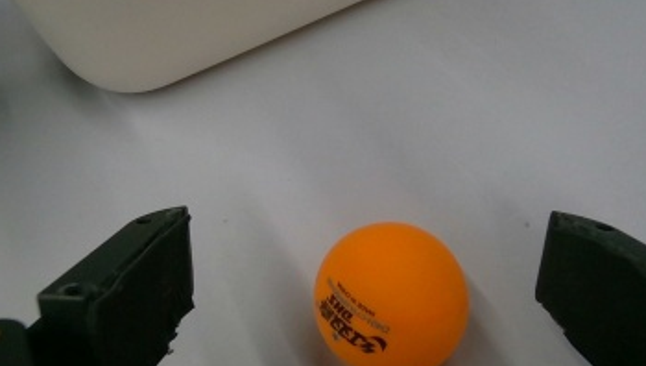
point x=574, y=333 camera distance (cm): 8.1
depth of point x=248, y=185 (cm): 15.4
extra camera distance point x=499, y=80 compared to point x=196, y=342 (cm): 5.1
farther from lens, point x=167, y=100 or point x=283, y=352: point x=167, y=100
